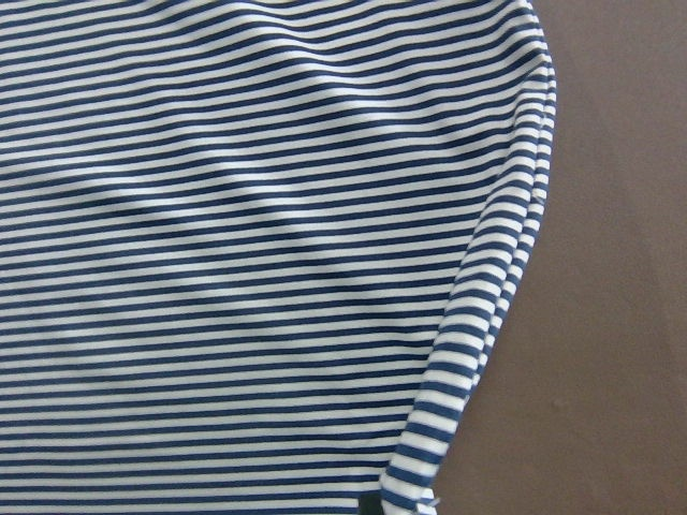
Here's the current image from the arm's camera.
farther one between the surface at column 56, row 308 and the surface at column 572, row 436:
The surface at column 56, row 308
the surface at column 205, row 254 to the surface at column 248, row 279 straight line:
0.9 inches
camera depth of the surface at column 136, row 227:
9.3 inches
the surface at column 111, row 220 depth value:
9.4 inches
